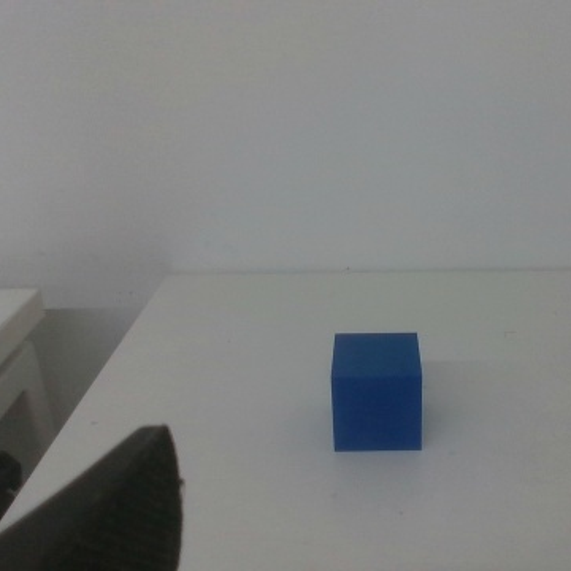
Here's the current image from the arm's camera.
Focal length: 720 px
- width of the blue cube near (x=375, y=357): 50mm
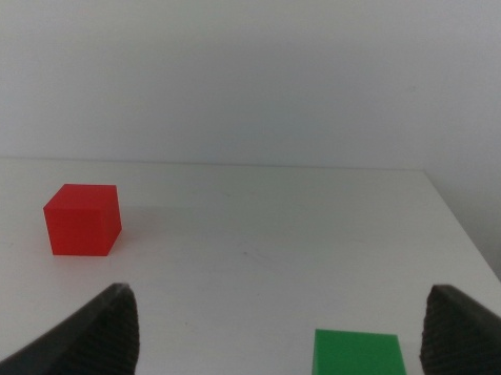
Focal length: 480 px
- width of the red cube near (x=81, y=210): 70mm
